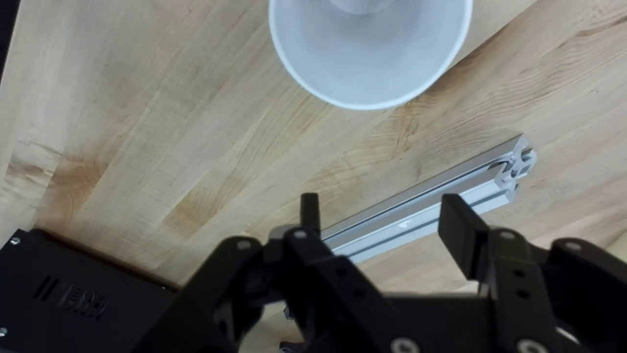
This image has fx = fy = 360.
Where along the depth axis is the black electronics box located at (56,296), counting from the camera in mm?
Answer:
Around 458 millimeters.
